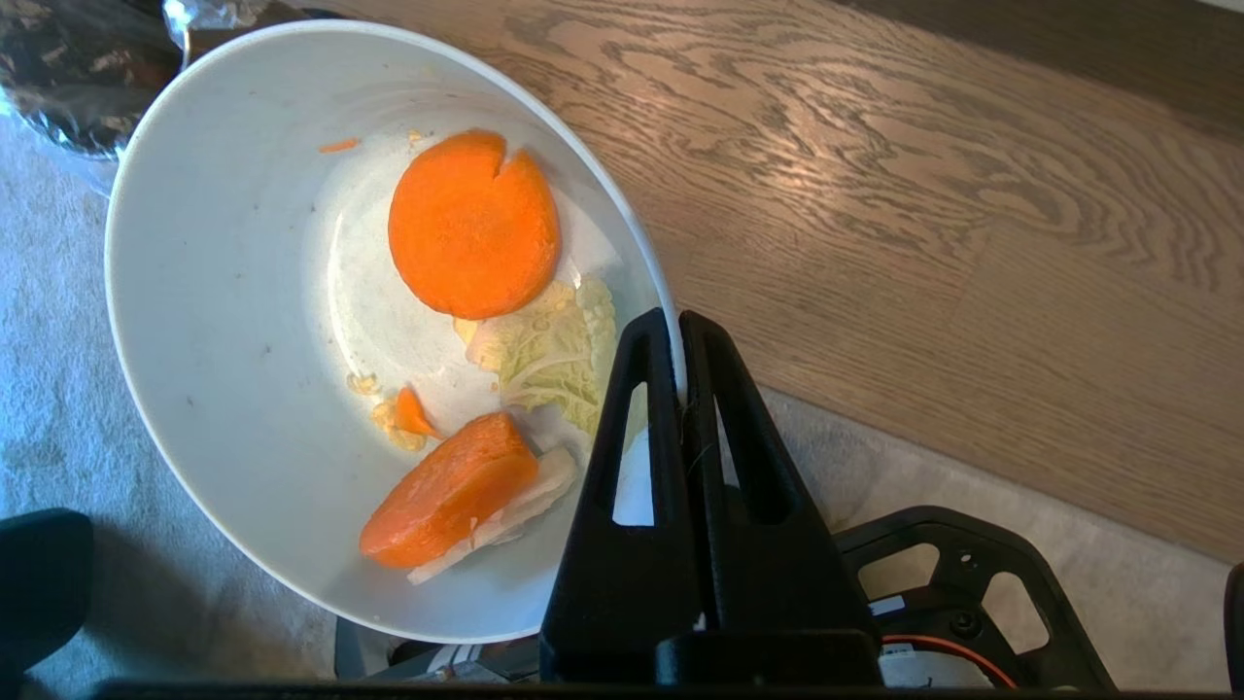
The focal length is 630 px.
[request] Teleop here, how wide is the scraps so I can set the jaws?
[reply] 1.6 inches
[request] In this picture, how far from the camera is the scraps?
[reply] 5.6 inches
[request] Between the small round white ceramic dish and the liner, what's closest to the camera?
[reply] the small round white ceramic dish
